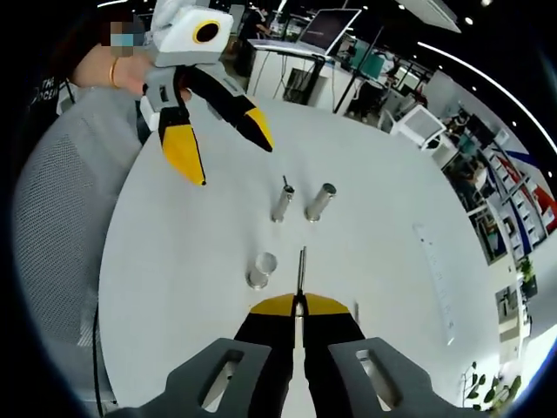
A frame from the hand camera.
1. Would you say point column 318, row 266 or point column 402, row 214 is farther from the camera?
point column 402, row 214
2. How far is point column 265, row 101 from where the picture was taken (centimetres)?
approx. 47.2 centimetres
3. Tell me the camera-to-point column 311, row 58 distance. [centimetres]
approx. 46.7 centimetres
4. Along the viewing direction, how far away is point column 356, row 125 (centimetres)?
approx. 56.9 centimetres
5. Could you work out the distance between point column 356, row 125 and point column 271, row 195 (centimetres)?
approx. 47.6 centimetres
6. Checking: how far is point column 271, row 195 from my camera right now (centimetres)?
approx. 28.3 centimetres
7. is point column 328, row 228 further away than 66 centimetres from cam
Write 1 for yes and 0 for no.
0
